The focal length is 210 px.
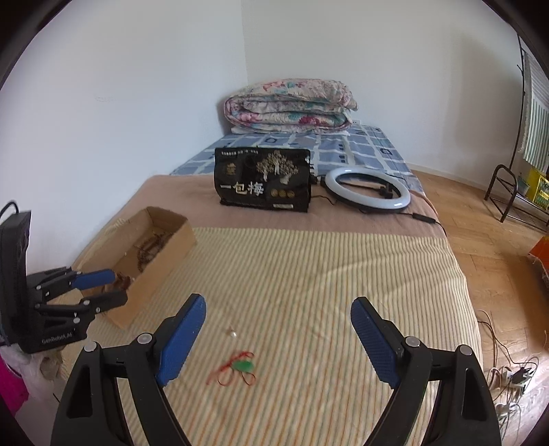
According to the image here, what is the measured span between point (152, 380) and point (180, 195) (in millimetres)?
642

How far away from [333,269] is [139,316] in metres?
0.359

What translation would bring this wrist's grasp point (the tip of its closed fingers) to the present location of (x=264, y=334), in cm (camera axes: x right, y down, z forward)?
(-1.8, 10.2, 15.4)

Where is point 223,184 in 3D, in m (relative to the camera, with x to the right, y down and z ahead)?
(-0.131, -0.133, 0.502)

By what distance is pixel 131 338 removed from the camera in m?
0.270

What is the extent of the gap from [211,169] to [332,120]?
718 mm

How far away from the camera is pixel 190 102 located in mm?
814

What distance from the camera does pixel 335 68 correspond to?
109.3 cm

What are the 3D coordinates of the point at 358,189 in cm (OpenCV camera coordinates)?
(23.5, -14.0, 55.9)

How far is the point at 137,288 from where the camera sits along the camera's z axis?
0.292 m

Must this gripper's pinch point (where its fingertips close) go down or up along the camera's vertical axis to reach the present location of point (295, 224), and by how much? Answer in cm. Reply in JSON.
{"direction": "up", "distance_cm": 6.7}

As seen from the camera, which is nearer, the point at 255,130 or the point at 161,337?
the point at 161,337

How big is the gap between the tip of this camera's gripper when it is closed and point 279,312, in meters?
0.195

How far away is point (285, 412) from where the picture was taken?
0.645ft

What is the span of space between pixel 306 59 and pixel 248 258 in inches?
59.85

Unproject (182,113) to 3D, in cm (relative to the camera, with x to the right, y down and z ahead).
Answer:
(-43.5, -58.3, 78.9)

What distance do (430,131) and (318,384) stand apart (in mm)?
1820

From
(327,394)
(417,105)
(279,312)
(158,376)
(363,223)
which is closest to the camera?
(158,376)

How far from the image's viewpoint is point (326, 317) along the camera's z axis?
294mm

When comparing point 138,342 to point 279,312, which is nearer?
point 138,342

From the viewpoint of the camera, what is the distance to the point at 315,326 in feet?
0.936

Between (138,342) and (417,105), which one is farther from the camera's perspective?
(417,105)

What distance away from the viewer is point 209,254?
40.8 cm

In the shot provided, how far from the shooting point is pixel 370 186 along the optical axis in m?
0.570

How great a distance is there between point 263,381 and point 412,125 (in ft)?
5.866

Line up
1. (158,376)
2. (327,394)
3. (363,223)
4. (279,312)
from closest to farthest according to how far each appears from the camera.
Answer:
1. (158,376)
2. (327,394)
3. (279,312)
4. (363,223)

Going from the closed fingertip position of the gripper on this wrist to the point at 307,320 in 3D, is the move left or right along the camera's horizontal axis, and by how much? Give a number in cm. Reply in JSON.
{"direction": "right", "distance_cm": 4.5}
